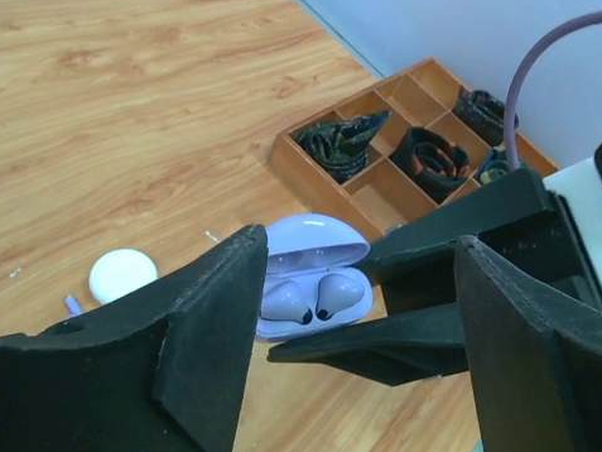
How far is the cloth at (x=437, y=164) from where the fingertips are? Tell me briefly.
449 millimetres, roughly.

